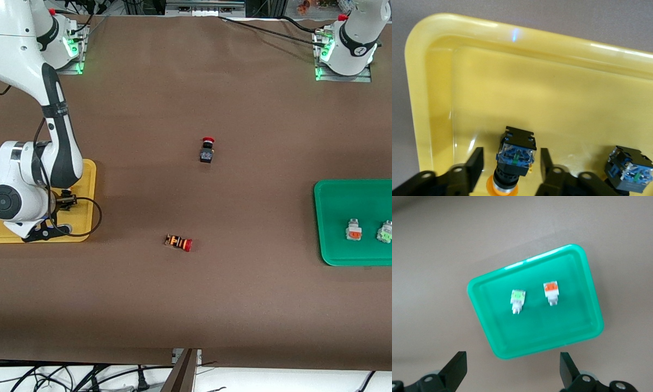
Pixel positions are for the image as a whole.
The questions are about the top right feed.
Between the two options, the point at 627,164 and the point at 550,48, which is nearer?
the point at 550,48

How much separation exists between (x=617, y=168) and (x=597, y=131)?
47 mm

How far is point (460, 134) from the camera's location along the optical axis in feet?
0.588

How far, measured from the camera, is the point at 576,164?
20.2 cm

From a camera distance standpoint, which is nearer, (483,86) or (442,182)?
(442,182)

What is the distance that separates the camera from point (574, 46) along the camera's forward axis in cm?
12.0

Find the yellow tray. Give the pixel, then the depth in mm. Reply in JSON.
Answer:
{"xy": [433, 81], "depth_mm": 131}

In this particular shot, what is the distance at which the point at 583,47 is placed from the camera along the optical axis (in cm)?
12.0

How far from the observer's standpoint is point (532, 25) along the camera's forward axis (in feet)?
0.446

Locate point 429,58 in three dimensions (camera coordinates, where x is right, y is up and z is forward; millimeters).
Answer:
(-72, 30, 119)

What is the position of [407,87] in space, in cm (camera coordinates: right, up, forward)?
(-11.7, 1.2, 15.8)

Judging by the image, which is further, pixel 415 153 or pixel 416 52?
pixel 415 153

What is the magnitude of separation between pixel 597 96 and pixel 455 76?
0.471 ft

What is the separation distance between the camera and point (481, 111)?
0.168m

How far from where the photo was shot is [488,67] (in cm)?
14.9

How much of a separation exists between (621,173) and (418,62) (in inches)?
8.78

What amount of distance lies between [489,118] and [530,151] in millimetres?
56

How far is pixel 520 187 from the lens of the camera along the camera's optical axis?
218 mm

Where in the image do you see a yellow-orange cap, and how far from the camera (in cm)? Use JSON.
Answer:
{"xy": [490, 187], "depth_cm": 18.1}
